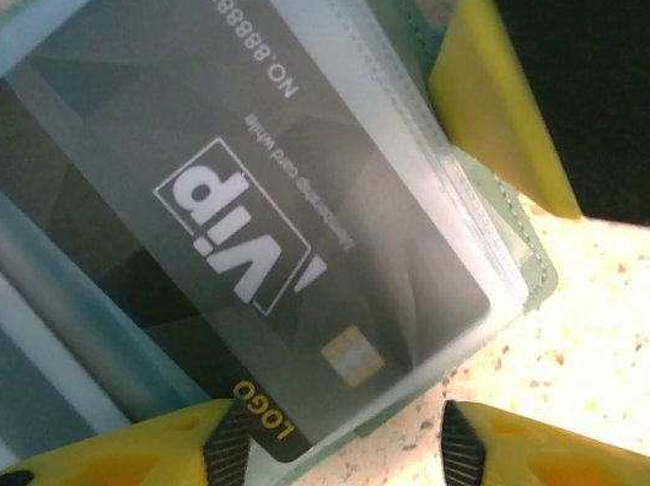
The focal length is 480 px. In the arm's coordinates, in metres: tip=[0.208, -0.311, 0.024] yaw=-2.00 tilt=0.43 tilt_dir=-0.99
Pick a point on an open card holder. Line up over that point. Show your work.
Open card holder: pixel (504, 233)
Spot straight below the gripper: (342, 422)
Offset right in the image ≈ 0.035 m
Offset up in the image ≈ 0.036 m
Image right, in the arm's axes = (cos(yaw), sin(yaw)) = (cos(-2.00), sin(-2.00)) = (-0.416, -0.909)
Image up, in the arm's axes = (-sin(yaw), cos(yaw)) = (0.909, -0.416)
Move = offset right × image right + offset up × image up = 0.035 × (-0.416, -0.909) + 0.036 × (0.909, -0.416) = (0.018, -0.047) m
Goal = tip + move = (0.208, -0.311) + (0.018, -0.047) = (0.226, -0.358) m
Distance to move = √(0.018² + (-0.047)²) = 0.050 m
Lined up before the move (within 0.02 m)? 0.050 ≥ 0.02, so no
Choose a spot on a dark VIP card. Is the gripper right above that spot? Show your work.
Dark VIP card: pixel (216, 201)
Spot straight below the gripper: (342, 422)
Offset right in the image ≈ -0.023 m
Offset up in the image ≈ 0.043 m
Image right, in the arm's axes = (cos(yaw), sin(yaw)) = (cos(-2.00), sin(-2.00)) = (-0.416, -0.909)
Image up, in the arm's axes = (-sin(yaw), cos(yaw)) = (0.909, -0.416)
Move = offset right × image right + offset up × image up = -0.023 × (-0.416, -0.909) + 0.043 × (0.909, -0.416) = (0.049, 0.003) m
Goal = tip + move = (0.208, -0.311) + (0.049, 0.003) = (0.257, -0.308) m
Distance to move = √(0.049² + 0.003²) = 0.049 m
Lined up (within 0.02 m)? 0.049 ≥ 0.02, so no
